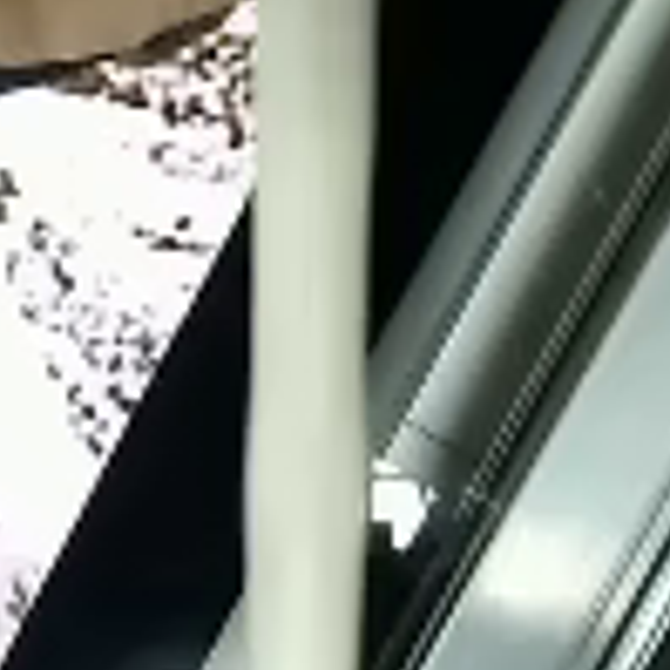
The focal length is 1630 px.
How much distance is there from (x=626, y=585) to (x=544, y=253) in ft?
0.23

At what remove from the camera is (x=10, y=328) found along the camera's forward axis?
274 millimetres

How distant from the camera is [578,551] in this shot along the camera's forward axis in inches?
13.09

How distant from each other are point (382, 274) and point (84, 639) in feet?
0.32

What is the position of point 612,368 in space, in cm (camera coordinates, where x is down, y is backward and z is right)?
(0.7, -33.5, 5.6)

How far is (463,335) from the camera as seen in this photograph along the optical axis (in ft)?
1.10

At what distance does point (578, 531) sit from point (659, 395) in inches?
1.26

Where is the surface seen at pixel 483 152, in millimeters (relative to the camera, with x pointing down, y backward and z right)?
(-37, -336, 30)

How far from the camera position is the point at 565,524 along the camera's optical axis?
1.091ft

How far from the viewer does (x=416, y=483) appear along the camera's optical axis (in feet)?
1.09

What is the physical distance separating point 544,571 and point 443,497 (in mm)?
26

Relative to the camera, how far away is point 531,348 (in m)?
0.34

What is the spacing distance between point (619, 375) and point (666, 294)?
19 mm

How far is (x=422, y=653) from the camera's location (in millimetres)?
331

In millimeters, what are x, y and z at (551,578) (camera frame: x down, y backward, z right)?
(50, -332, 44)

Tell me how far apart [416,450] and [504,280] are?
39 millimetres

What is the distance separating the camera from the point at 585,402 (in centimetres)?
33.4

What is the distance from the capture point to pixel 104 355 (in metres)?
0.28
